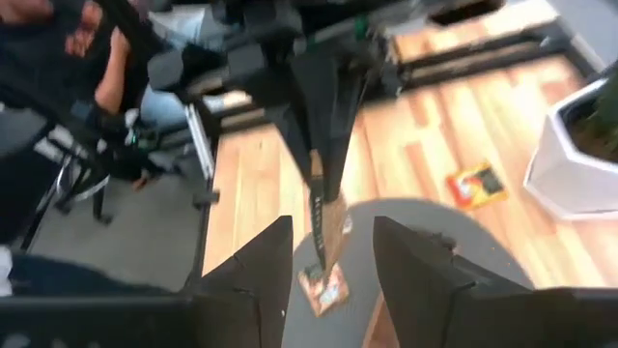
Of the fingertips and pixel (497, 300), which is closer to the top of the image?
The fingertips are nearer the top of the image than pixel (497, 300).

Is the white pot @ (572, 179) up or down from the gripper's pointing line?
Move the gripper down.

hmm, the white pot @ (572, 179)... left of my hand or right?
My answer: right.

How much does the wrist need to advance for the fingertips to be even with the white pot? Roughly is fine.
26 centimeters ahead.

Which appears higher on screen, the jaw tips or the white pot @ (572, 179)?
The white pot @ (572, 179) is higher in the photo.

